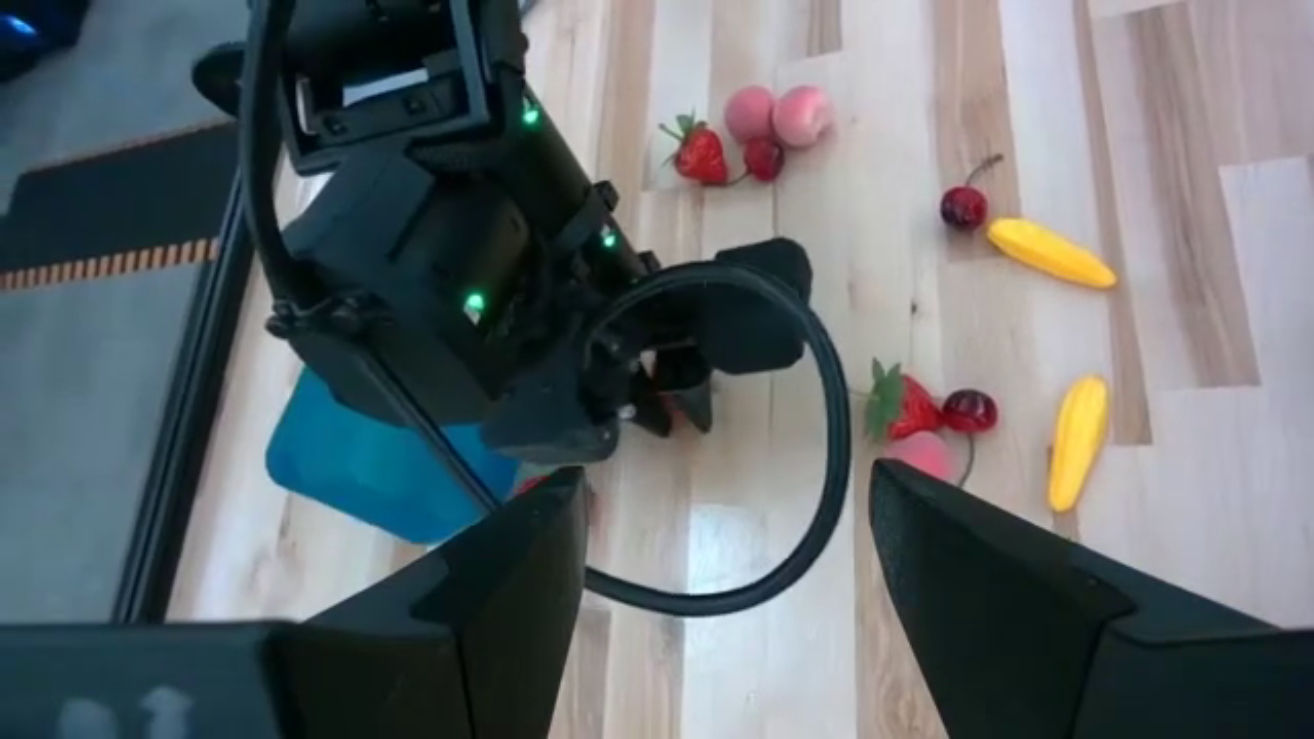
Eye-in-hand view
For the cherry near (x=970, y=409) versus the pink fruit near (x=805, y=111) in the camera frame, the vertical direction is down.
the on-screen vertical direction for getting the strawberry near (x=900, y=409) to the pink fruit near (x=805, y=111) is up
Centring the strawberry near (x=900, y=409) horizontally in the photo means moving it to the left.
